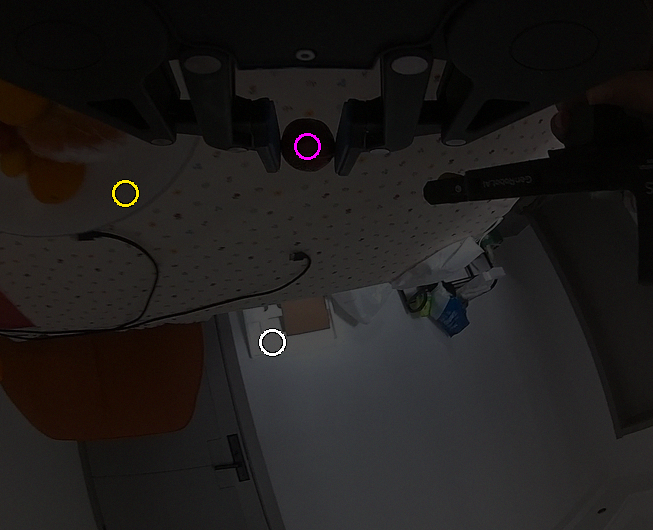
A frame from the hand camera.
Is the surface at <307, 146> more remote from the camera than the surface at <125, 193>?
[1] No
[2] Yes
1
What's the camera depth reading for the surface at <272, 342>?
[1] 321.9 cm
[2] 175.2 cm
2
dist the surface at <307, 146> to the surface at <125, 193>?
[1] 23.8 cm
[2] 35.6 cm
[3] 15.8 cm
3
